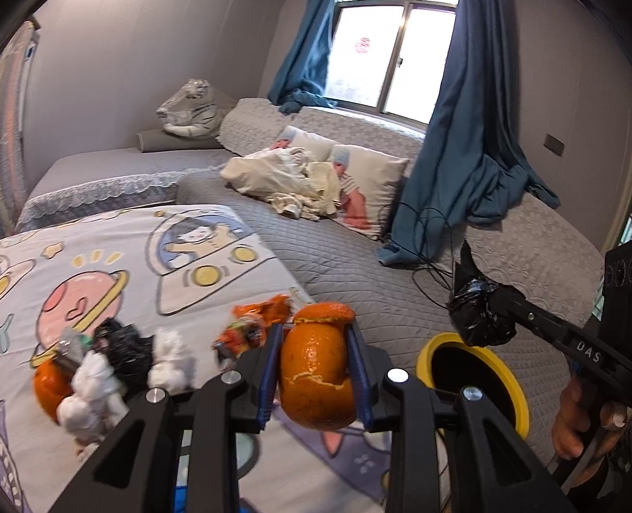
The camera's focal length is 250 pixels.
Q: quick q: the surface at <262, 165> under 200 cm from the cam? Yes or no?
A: Yes.
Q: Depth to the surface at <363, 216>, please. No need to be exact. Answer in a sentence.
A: In this image, the depth of the surface at <363, 216> is roughly 102 cm.
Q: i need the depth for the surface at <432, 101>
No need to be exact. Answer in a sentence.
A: The surface at <432, 101> sits 131 cm from the camera.
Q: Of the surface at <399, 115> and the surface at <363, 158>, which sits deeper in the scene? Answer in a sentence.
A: As for the surface at <399, 115> and the surface at <363, 158>, the farther away is the surface at <399, 115>.
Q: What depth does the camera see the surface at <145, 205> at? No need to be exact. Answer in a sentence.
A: The photo places the surface at <145, 205> at a depth of 108 cm.
